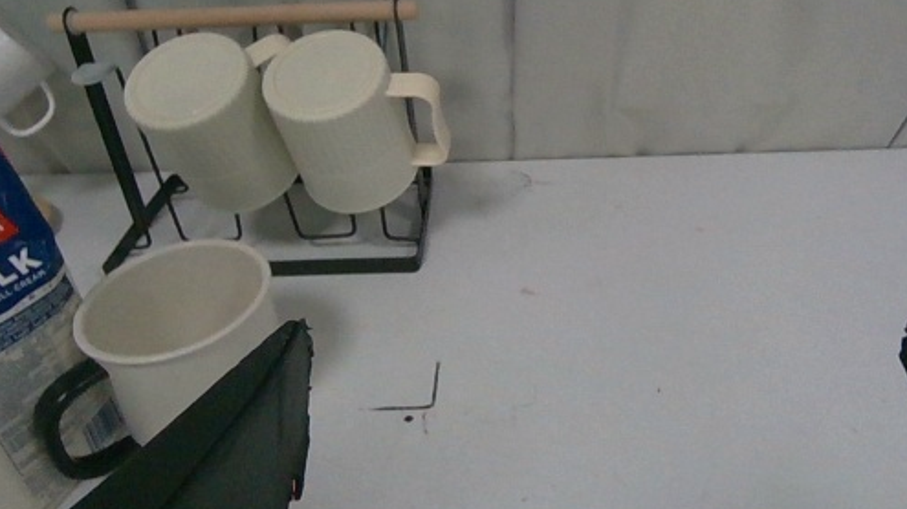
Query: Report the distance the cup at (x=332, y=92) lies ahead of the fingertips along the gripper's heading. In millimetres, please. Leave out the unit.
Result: 320
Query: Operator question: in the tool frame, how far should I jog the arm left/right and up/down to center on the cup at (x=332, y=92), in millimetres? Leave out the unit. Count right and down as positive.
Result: -120, 113
